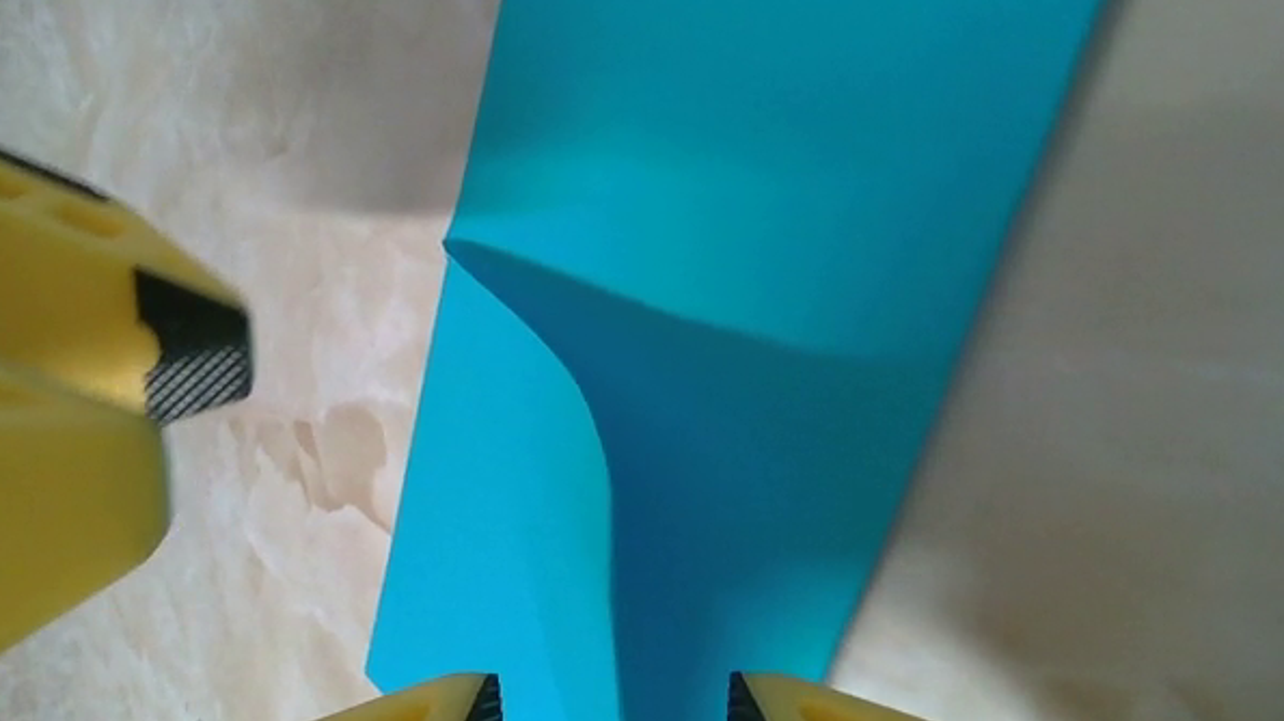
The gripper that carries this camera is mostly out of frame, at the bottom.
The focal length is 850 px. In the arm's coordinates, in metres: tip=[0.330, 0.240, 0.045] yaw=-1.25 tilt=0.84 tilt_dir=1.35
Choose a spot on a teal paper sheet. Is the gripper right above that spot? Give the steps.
Teal paper sheet: pixel (775, 87)
Going straight down, the gripper lands at: (786, 634)
Error right in the picture ≈ -0.002 m
Error up in the picture ≈ 0.074 m
Picture right, in the arm's axes = (cos(yaw), sin(yaw)) = (cos(-1.25), sin(-1.25)) = (0.315, -0.949)
Picture up, in the arm's axes = (-sin(yaw), cos(yaw)) = (0.949, 0.315)
Move = error right * picture right + error up * picture up = -0.002 * (0.315, -0.949) + 0.074 * (0.949, 0.315) = (0.070, 0.025) m
Goal = tip + move = (0.330, 0.240) + (0.070, 0.025) = (0.400, 0.265) m
Length of the move = sqrt(0.070^2 + 0.025^2) = 0.074 m
Lined up (within 0.02 m)? 0.074 >= 0.02, so no
